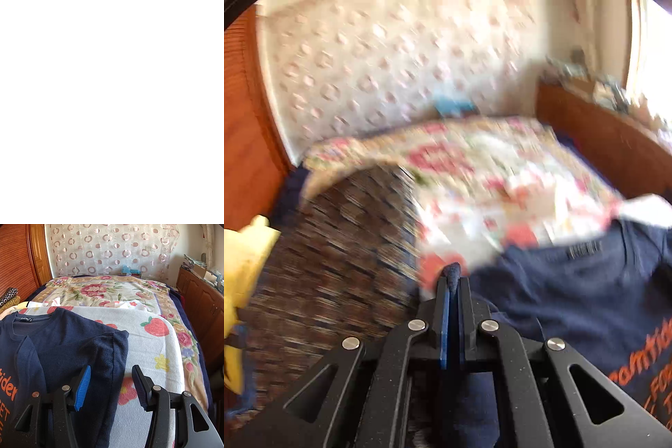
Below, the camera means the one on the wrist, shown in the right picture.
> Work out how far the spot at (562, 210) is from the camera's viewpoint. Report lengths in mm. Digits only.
512
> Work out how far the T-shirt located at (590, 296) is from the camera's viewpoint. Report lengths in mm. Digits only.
174
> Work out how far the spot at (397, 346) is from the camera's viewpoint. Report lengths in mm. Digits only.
61
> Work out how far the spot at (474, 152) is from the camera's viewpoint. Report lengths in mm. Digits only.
913
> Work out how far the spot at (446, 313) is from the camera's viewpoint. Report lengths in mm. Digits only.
83
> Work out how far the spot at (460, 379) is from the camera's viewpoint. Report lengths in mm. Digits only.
96
